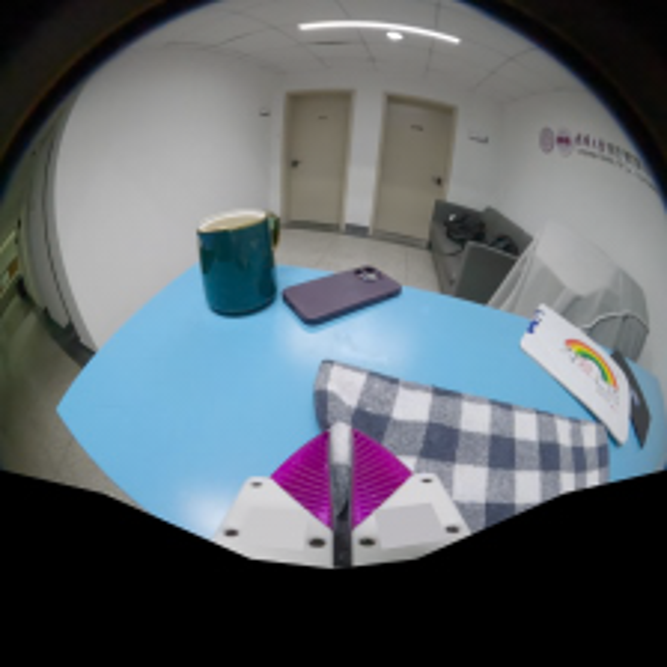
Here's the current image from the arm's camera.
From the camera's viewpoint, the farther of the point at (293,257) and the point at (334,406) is the point at (293,257).
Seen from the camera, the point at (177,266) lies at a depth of 1.97 meters.
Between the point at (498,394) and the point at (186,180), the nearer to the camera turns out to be the point at (498,394).
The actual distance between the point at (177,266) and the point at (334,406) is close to 2.35 meters.
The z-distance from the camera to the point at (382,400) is 0.22 meters.
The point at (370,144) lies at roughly 2.68 meters from the camera.
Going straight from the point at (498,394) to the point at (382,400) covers 0.14 meters.
